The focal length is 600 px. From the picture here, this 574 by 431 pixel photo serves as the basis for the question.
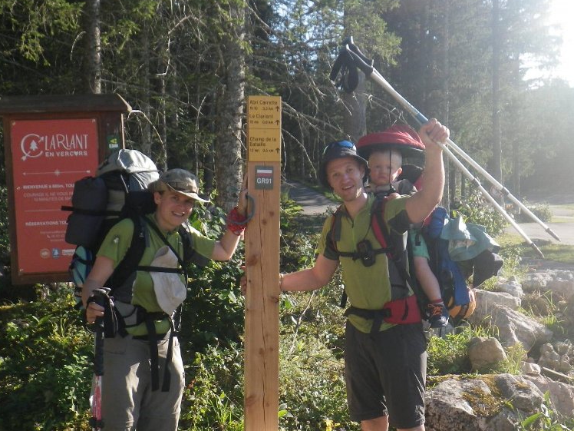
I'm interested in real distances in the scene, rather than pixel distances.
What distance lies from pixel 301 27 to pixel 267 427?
6.68 m

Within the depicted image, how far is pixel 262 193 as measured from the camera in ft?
11.6

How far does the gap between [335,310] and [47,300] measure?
131 inches

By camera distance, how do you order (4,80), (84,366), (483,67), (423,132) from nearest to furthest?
(423,132), (84,366), (4,80), (483,67)

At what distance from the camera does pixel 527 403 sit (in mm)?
3854

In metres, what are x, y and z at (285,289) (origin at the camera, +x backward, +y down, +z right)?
(-3.67, 0.44, 0.00)

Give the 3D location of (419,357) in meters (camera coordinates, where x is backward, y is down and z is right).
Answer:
(-3.06, 0.72, 0.67)

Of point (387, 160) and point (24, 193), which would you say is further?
point (24, 193)

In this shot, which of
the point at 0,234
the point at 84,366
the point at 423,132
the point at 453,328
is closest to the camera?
the point at 423,132

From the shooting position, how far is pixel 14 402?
4913 millimetres

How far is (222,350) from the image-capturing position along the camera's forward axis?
17.1ft

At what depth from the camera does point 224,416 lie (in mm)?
4337

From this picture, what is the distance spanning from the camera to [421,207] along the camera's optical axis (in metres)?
2.88

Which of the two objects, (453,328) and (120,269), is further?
(453,328)

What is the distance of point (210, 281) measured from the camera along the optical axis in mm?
5450

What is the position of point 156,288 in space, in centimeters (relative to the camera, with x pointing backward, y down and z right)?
(-310, 37, -66)

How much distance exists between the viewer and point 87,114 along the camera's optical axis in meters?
5.56

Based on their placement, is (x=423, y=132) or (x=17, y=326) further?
(x=17, y=326)

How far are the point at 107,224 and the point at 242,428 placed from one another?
5.78 ft

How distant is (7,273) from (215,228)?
13.4 ft

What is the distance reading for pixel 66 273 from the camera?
5753 mm

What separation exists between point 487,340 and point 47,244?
407 cm

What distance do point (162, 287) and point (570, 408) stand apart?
3178 millimetres
